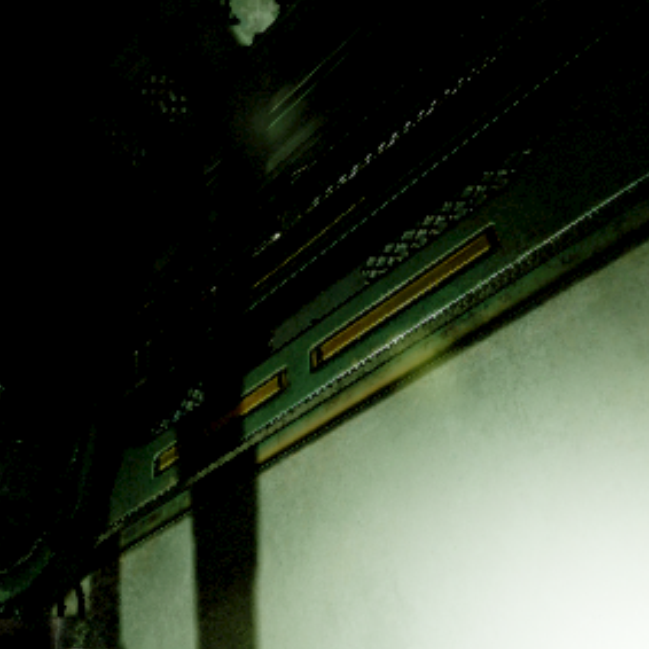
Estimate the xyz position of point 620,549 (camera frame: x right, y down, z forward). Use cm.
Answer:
(53, 40, 132)

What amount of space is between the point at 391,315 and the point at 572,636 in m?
0.86

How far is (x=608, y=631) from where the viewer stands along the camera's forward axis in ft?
4.23

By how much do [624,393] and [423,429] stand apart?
502 mm

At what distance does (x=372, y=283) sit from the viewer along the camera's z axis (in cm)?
201

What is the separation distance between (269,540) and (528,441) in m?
0.82

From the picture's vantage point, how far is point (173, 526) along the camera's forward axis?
2370mm

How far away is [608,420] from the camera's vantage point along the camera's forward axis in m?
1.41

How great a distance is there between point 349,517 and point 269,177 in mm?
1327

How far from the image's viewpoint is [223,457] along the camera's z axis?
225 cm

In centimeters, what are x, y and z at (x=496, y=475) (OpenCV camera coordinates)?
(37, 31, 156)

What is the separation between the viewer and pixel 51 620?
7.72 feet

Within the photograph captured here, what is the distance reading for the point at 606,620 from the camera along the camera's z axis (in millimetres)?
1300

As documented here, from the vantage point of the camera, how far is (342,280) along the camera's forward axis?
7.52 ft

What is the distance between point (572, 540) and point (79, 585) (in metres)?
1.84

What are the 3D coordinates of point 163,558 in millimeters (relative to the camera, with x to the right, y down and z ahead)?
(-482, 706, 2345)

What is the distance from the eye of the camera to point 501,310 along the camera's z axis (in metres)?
1.70
